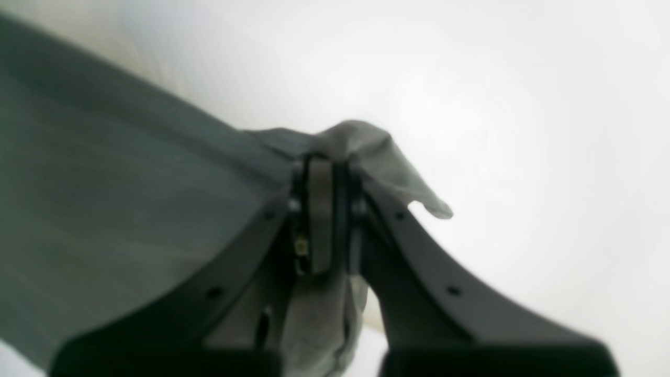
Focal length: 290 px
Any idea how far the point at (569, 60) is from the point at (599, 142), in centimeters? 7.6cm
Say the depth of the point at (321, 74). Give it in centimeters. 22.8cm
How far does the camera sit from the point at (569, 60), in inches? 9.2in
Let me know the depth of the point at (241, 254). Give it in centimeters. 6.9cm
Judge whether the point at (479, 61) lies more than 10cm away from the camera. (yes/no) yes
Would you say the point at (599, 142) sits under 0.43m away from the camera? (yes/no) yes
